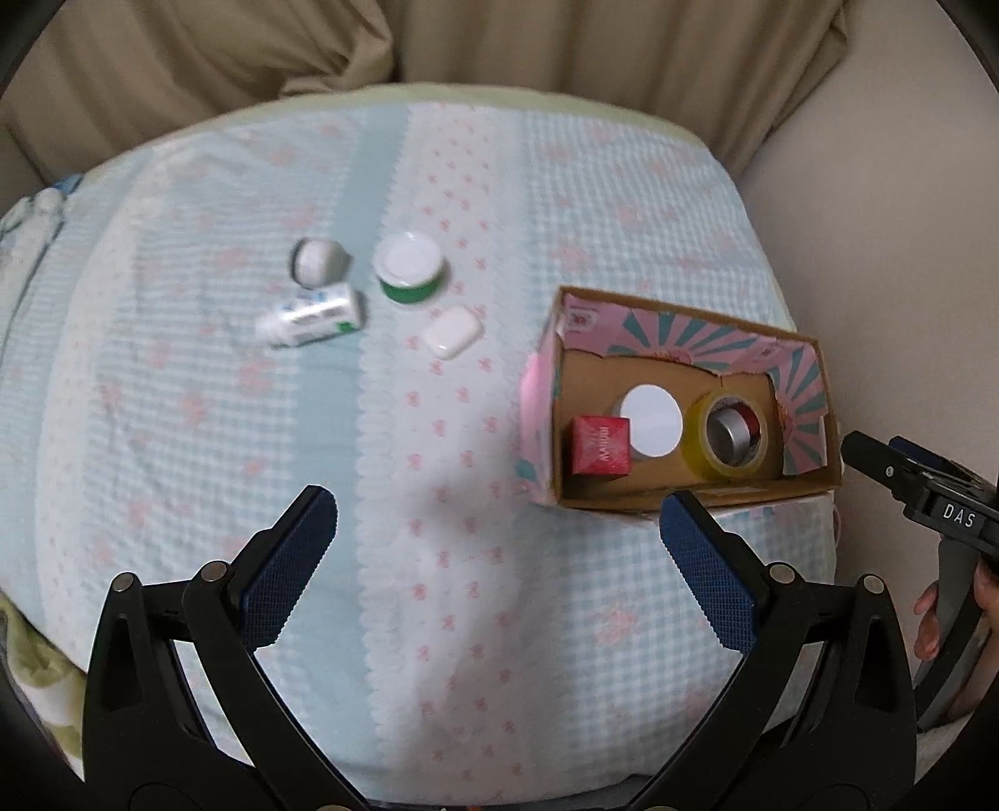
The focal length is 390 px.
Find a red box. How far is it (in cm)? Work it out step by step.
Location: (601, 448)
Edges: (600, 415), (600, 475)
Size in pixels = 475 − 415 = 60 px
Physical size ≈ 4.1 cm
Depth = focal length × physical size / size in pixels = 390 × 4.1 / 60 = 26.6 cm
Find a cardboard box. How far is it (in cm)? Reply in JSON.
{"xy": [601, 344], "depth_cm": 36.5}
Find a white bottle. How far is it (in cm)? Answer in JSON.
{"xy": [320, 314], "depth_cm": 33.4}
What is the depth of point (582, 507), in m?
0.246
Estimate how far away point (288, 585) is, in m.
0.074
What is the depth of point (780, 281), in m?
0.631
